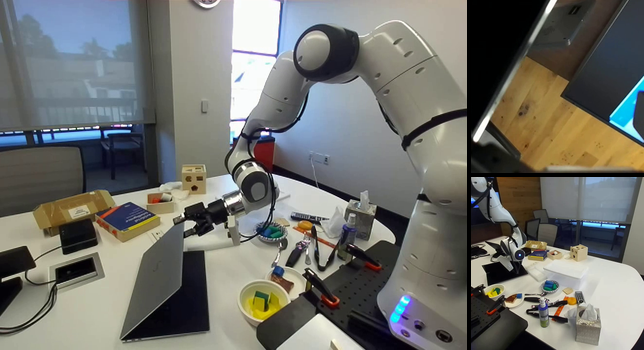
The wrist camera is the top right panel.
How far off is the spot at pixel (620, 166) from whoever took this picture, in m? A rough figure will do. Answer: 2.4 m
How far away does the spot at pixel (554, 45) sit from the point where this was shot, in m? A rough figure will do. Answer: 0.6 m
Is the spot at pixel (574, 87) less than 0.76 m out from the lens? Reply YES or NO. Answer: NO
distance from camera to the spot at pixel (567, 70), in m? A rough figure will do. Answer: 1.7 m
